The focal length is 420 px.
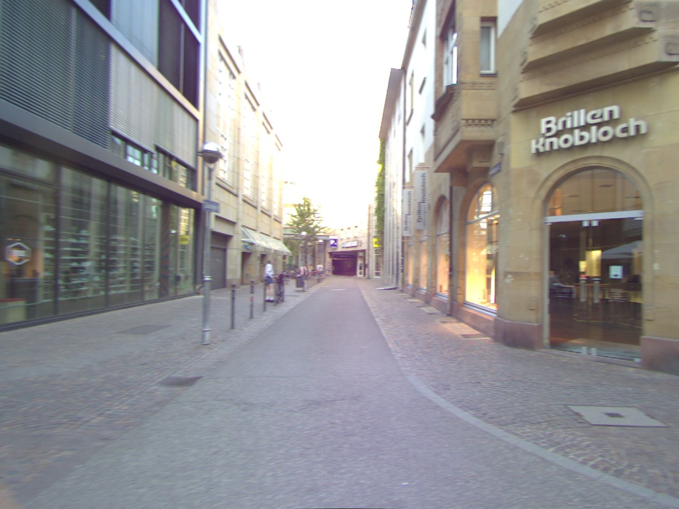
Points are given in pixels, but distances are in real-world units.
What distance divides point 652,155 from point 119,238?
15885 mm

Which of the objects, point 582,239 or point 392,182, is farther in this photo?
point 392,182

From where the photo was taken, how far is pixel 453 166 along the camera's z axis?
10.5 m

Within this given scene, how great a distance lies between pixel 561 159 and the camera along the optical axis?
6.96 metres

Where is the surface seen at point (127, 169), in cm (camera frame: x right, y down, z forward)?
(-595, -229, 1193)

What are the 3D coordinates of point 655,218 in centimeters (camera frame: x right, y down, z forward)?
(461, -51, 600)

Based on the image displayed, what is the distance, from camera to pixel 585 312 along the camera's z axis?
1074cm

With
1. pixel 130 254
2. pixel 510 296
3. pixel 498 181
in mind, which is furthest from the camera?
pixel 130 254

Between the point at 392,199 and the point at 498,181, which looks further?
the point at 392,199

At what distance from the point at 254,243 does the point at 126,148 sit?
1676 centimetres

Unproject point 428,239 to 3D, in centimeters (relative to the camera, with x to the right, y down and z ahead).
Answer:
(333, -54, 1550)

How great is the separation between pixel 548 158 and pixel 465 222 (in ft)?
14.0

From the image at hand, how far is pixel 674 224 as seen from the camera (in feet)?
19.1

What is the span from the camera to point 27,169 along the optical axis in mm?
9681

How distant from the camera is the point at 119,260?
15470 mm

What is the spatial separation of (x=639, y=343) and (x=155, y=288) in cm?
1467

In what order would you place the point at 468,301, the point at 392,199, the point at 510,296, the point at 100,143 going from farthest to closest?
the point at 392,199, the point at 100,143, the point at 468,301, the point at 510,296

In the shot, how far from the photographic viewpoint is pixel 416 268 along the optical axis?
1920 cm

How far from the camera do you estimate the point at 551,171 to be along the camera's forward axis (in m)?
7.11

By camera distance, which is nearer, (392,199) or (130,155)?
(130,155)

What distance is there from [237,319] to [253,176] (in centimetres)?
2126

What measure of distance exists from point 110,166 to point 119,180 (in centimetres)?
215

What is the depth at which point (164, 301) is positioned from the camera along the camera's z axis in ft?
48.8
